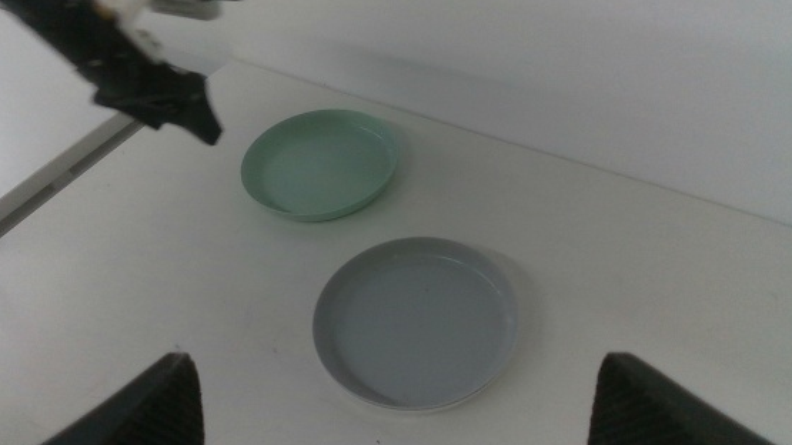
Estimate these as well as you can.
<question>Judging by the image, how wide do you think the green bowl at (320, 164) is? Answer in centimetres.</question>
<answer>Around 18.0 centimetres across.</answer>
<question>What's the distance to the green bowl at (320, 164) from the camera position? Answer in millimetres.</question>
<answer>About 764 millimetres.</answer>
